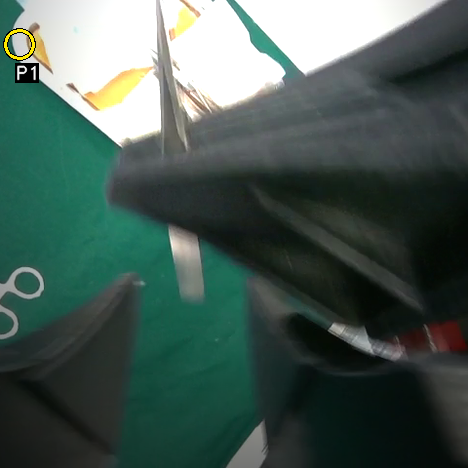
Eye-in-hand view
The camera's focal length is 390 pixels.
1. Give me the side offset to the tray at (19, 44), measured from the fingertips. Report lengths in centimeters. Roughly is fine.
18 to the left
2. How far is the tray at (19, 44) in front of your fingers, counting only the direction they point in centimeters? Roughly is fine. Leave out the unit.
29
